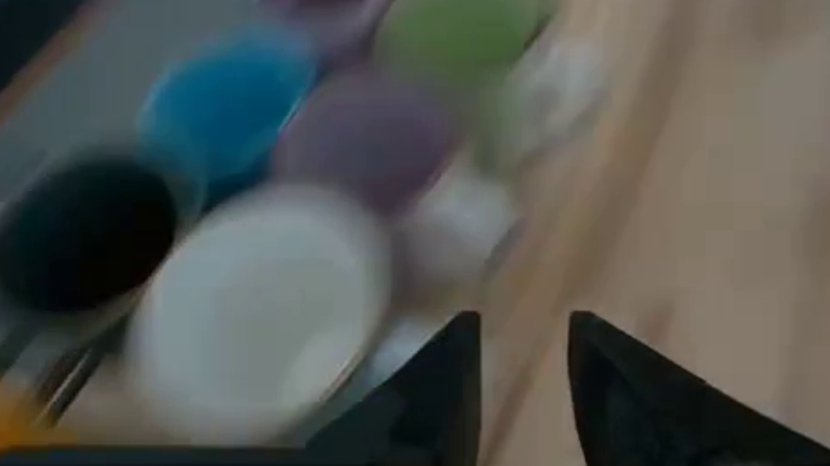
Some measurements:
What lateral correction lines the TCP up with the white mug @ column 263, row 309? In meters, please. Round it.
Just about 0.09 meters to the left.

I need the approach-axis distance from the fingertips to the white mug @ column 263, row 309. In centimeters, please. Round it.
Approx. 8 centimeters.

